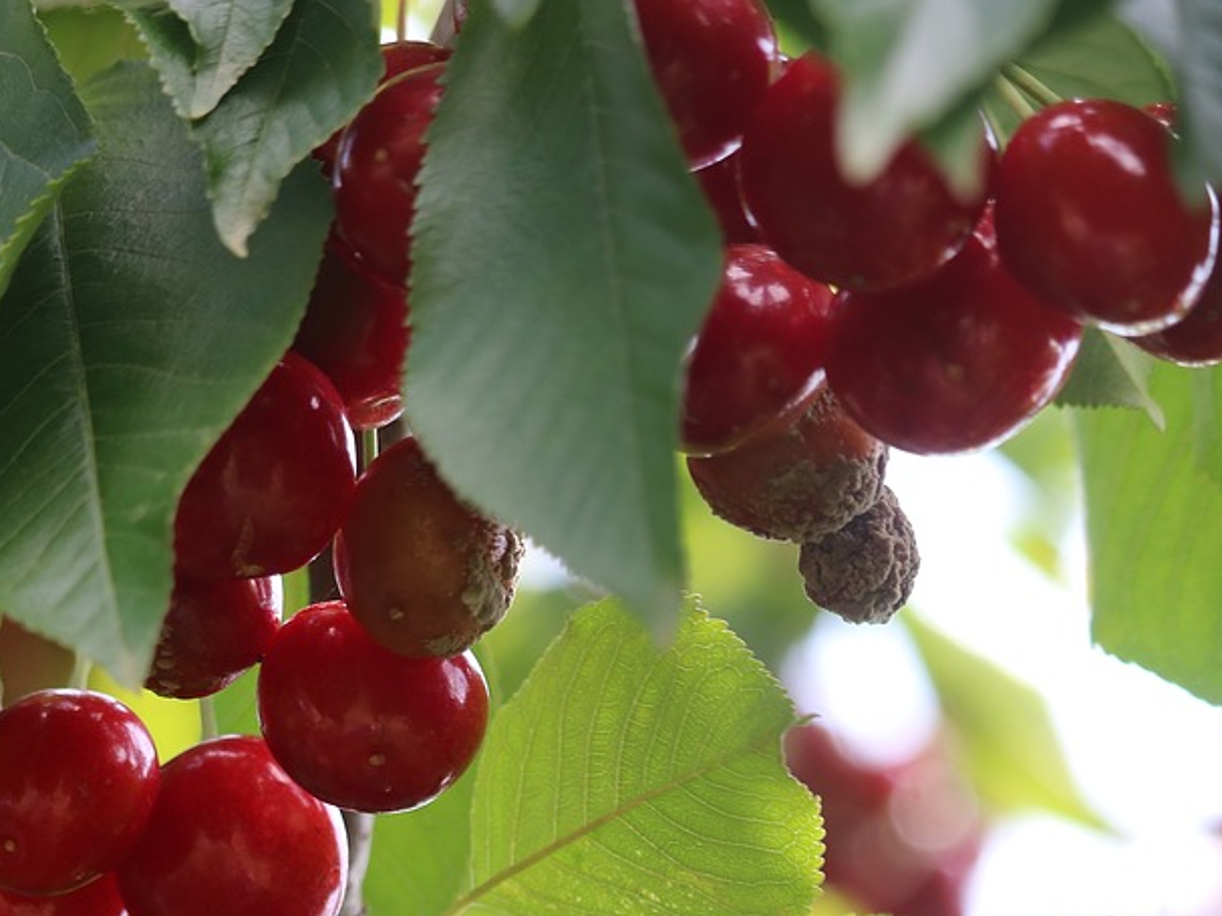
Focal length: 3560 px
Range to the ripe red cherry at (949,355)?
(A) 49 centimetres (B) 29 centimetres
Answer:
B
Who's closer to the camera, the cherry at (234,864) or the dark green leaf at (115,379)?
(A) the cherry (B) the dark green leaf
Answer:
B
Of the spot at pixel (445,361) and the spot at pixel (693,798), which sits deeper in the scene?
(A) the spot at pixel (445,361) (B) the spot at pixel (693,798)
Answer:
B
How far into the scene is the spot at pixel (755,307), counting from the camera?
(A) 29 centimetres (B) 54 centimetres
Answer:
A
